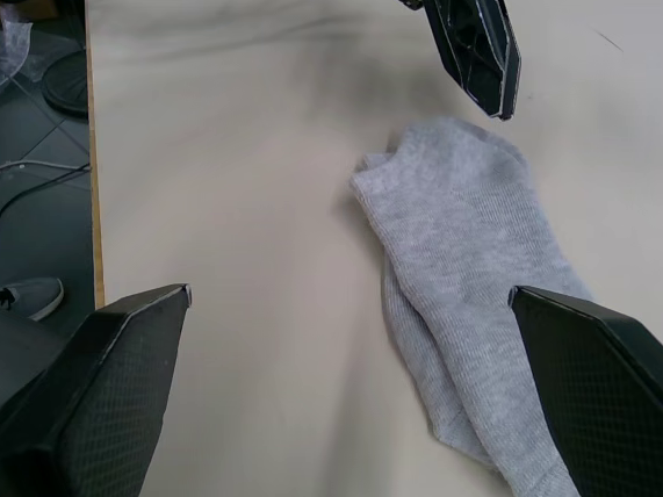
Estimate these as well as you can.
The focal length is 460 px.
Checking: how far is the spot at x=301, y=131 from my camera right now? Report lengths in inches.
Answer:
9.8 in
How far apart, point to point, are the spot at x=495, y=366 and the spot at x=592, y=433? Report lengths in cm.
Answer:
8.9 cm
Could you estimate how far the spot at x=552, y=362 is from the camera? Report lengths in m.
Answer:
0.086 m
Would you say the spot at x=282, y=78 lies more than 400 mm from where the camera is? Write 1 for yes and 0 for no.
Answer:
0
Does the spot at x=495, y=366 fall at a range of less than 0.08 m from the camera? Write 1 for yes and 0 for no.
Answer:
0
